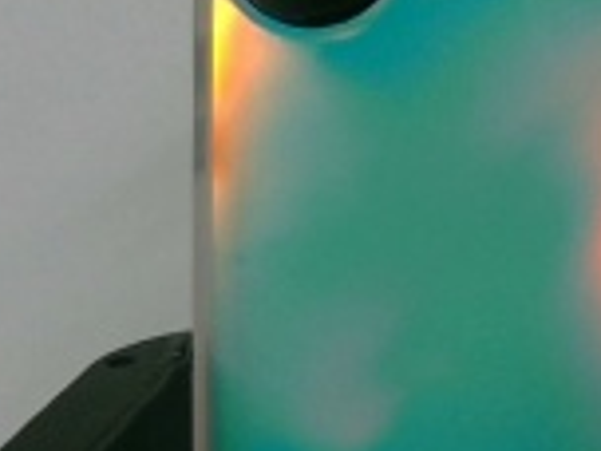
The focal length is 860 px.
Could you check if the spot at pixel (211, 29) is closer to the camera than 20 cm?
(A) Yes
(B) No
(A)
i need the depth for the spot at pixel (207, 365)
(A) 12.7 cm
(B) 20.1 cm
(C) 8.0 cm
(C)
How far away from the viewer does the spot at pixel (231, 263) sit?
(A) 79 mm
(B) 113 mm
(A)
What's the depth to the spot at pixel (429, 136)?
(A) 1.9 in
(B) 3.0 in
(B)
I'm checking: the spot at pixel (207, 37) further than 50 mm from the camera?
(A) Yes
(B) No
(A)
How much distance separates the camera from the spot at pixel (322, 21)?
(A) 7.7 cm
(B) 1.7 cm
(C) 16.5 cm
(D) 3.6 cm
(A)
